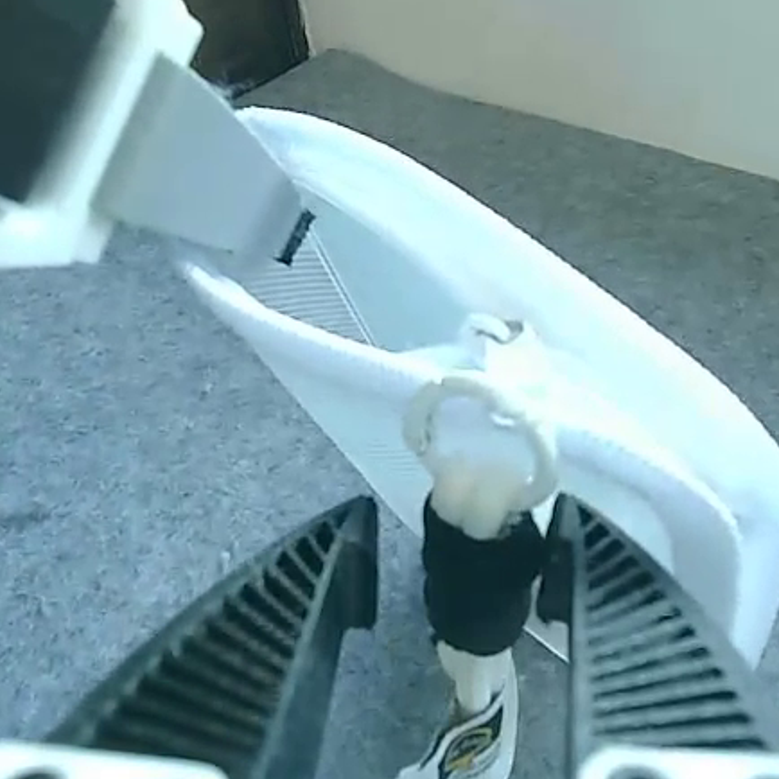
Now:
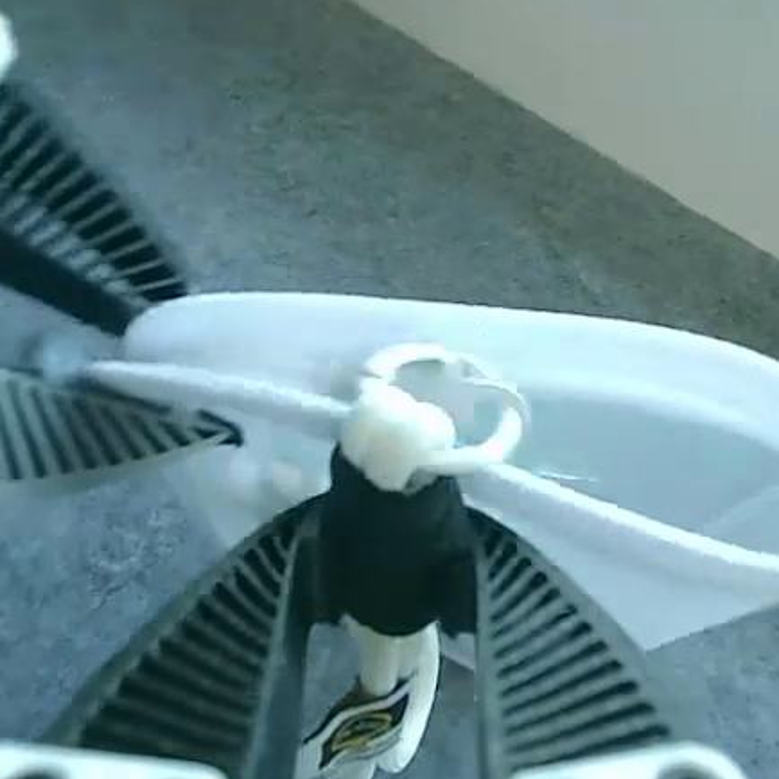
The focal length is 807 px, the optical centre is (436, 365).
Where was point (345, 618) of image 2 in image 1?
on the gripper
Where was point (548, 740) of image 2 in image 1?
on the gripper
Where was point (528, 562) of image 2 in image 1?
on the gripper
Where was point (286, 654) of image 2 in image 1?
on the gripper
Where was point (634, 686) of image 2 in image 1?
on the gripper
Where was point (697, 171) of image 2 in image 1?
out of view
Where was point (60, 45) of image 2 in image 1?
hidden
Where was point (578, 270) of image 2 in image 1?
out of view
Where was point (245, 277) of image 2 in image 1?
hidden
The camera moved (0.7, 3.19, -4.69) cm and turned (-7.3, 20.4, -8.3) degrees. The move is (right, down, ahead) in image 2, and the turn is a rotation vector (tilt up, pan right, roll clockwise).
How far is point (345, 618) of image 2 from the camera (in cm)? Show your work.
Same point in image 1: it moves with the camera, so can't triangulate
Depth by eye ≈ 12.2 cm
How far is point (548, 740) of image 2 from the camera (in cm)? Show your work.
Same point in image 1: it moves with the camera, so can't triangulate
Depth by eye ≈ 8.0 cm
